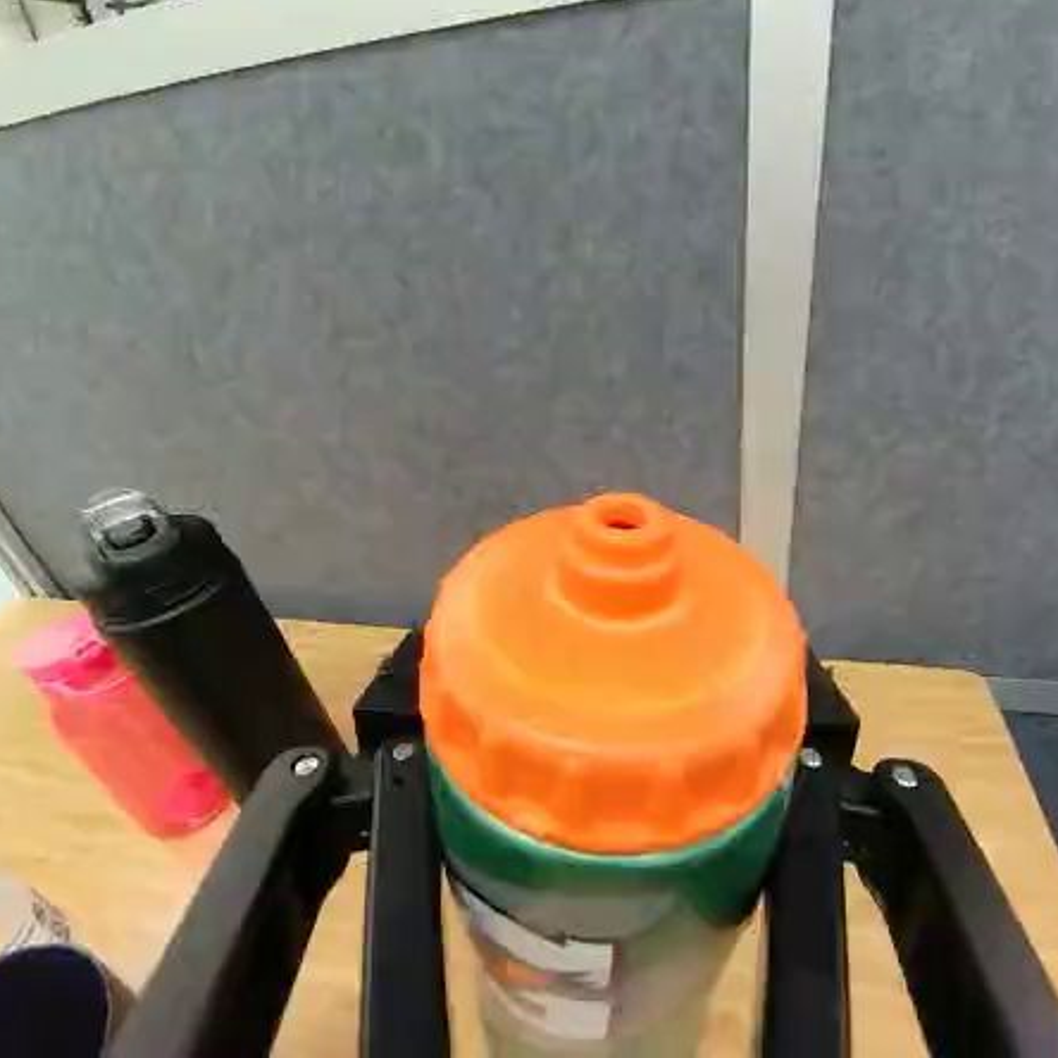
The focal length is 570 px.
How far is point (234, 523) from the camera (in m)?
0.577
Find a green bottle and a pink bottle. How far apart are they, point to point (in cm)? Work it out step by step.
Green bottle: pixel (613, 701), depth ≈ 8.2 cm
Pink bottle: pixel (127, 723), depth ≈ 35.3 cm
Offset in the image plane ≈ 32.0 cm
Depth offset = 35.3 - 8.2 = 27.1 cm
Distance = sqrt(offset in the image plane^2 + depth offset^2) = sqrt(32.0^2 + 27.1^2) = 41.9 cm
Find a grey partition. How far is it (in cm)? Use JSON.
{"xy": [370, 275], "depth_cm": 41.5}
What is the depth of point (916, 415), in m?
0.391
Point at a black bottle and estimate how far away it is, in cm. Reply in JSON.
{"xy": [201, 642], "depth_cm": 30.8}
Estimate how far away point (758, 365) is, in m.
0.393
